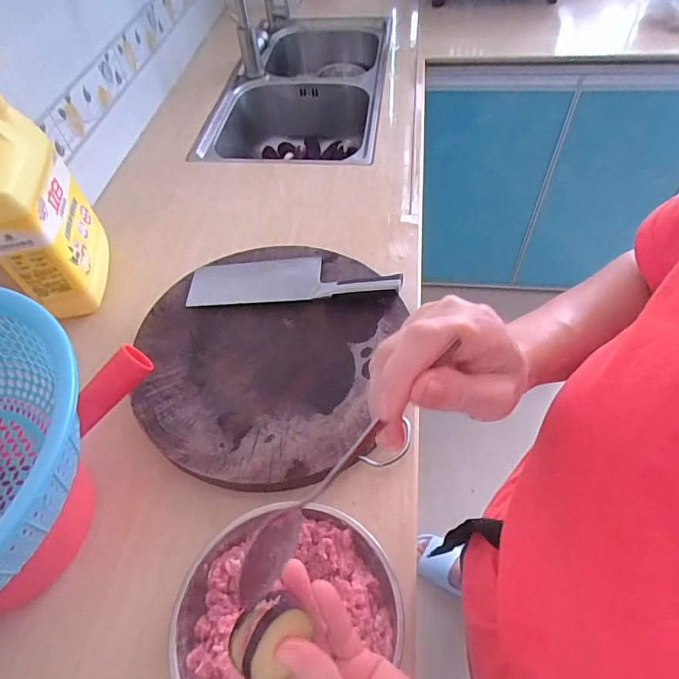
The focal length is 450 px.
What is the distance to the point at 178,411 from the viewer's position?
527mm

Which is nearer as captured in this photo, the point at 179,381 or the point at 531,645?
the point at 531,645

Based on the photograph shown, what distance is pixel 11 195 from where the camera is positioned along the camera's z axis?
52.2 cm

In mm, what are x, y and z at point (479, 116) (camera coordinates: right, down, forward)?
(356, -563, 1164)

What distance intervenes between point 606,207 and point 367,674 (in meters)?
1.528

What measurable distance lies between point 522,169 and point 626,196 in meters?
0.359

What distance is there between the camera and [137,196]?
847 mm

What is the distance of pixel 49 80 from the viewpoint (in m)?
0.939

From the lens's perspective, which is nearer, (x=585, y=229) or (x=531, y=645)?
(x=531, y=645)

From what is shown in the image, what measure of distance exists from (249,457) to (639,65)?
1213 mm

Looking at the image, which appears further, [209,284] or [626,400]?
[209,284]

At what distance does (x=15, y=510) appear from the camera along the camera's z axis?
322mm

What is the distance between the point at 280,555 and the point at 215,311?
1.404 ft

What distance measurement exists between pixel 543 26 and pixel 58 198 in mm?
1243

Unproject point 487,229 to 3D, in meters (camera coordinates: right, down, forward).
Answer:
(0.472, -0.350, 1.447)

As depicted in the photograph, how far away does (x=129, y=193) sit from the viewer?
84.6 centimetres

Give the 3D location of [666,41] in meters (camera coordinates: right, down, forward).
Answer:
(0.772, -0.703, 1.088)

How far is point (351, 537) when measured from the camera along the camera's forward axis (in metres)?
0.434

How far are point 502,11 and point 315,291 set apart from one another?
1044mm

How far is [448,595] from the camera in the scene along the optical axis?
3.542 feet

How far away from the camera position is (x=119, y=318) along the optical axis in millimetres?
695

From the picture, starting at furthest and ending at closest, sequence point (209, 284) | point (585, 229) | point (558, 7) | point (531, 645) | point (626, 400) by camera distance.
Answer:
1. point (585, 229)
2. point (558, 7)
3. point (209, 284)
4. point (531, 645)
5. point (626, 400)

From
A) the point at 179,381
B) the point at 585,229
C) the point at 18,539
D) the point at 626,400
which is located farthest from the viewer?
the point at 585,229
